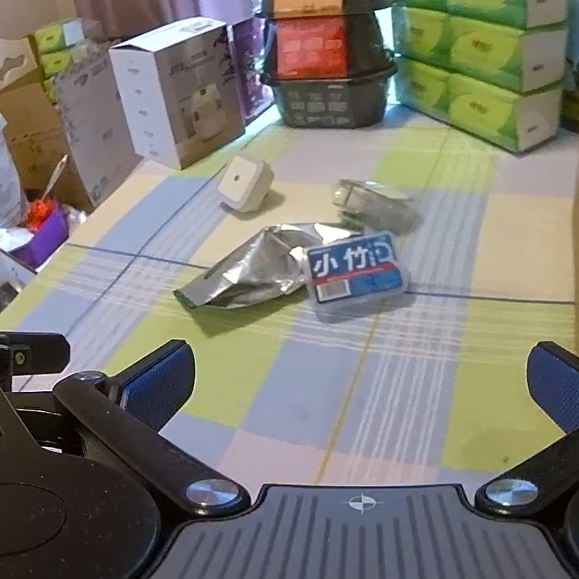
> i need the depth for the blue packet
Approximately 43.6cm.
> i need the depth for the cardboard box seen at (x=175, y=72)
Approximately 63.8cm.
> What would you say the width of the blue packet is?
Approximately 5.4cm.
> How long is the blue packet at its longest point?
Approximately 8.0cm.
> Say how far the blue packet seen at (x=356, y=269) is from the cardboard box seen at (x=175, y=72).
Approximately 40.0cm.
